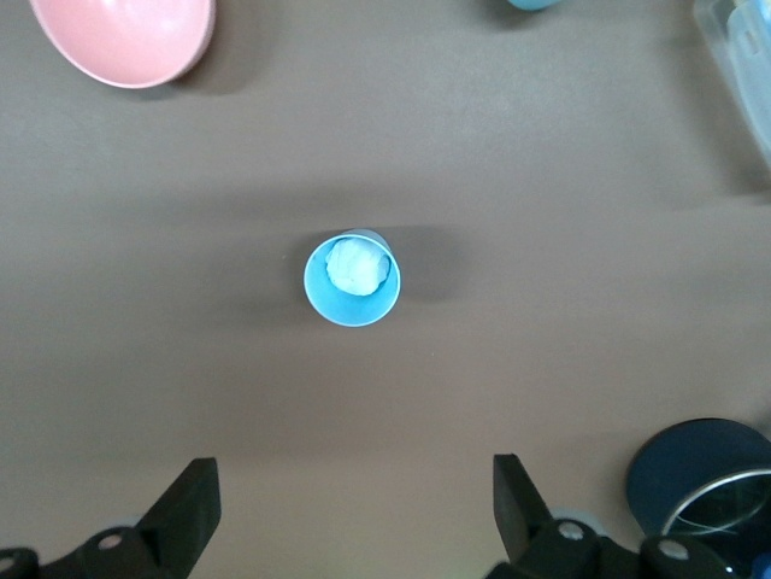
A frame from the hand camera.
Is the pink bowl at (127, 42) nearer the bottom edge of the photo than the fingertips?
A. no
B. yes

A. no

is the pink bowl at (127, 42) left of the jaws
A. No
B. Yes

B. Yes

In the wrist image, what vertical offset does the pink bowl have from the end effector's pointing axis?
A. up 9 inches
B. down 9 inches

A. up 9 inches

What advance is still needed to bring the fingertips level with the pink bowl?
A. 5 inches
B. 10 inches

B. 10 inches

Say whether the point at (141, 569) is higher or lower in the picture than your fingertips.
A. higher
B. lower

B. lower

